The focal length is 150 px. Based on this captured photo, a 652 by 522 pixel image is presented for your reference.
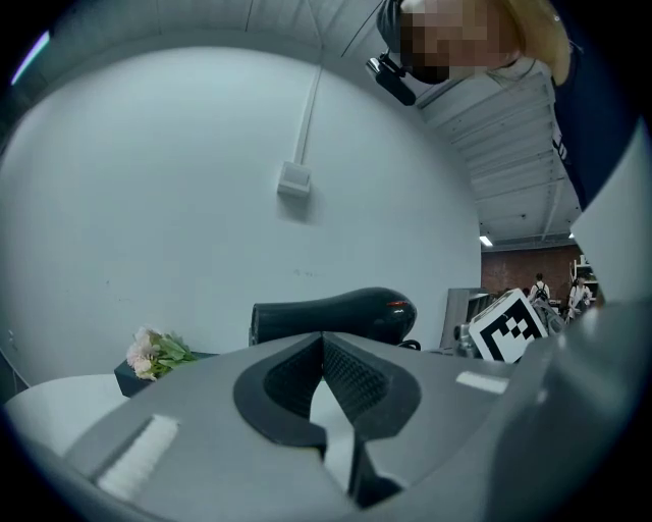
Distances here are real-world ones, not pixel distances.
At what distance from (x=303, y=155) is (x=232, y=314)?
524mm

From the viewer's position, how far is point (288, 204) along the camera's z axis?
0.427 meters

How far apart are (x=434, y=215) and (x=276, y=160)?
86.6 centimetres

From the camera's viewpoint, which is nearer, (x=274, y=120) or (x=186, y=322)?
(x=186, y=322)

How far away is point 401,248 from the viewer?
619mm

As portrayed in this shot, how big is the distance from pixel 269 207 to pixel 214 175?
0.609 ft

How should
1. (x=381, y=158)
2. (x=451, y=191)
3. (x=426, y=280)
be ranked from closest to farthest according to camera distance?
(x=381, y=158)
(x=426, y=280)
(x=451, y=191)

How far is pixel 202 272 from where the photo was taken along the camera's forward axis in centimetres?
33.0

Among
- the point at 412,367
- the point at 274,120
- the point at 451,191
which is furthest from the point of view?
the point at 451,191

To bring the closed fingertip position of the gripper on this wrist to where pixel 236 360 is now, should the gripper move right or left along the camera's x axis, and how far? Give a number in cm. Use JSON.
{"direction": "left", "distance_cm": 5.3}

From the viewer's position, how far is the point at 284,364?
0.226 ft

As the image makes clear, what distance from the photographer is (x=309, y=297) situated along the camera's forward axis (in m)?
0.444

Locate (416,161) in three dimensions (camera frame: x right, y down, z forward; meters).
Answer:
(0.537, -0.570, 0.726)

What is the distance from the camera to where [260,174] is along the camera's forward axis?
1.297 feet

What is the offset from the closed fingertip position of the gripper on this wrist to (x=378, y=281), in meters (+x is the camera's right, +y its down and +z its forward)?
(0.198, 0.032, 0.446)

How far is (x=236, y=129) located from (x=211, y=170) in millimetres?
168

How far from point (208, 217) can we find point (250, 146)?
0.253 meters

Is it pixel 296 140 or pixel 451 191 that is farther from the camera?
pixel 451 191

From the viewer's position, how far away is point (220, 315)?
343 mm

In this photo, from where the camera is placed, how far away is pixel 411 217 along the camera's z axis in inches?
25.94

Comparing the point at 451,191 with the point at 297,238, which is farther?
the point at 451,191

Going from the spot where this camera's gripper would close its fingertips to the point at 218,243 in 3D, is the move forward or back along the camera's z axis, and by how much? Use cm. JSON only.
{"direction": "forward", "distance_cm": 23.9}

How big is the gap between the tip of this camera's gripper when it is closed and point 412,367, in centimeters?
6.2

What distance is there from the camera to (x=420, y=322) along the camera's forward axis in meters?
0.678

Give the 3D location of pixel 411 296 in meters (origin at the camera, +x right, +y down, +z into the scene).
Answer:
(0.401, 0.170, 0.641)

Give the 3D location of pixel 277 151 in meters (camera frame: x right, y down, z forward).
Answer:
(-0.145, -0.341, 0.415)

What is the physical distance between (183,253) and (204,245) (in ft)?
0.194
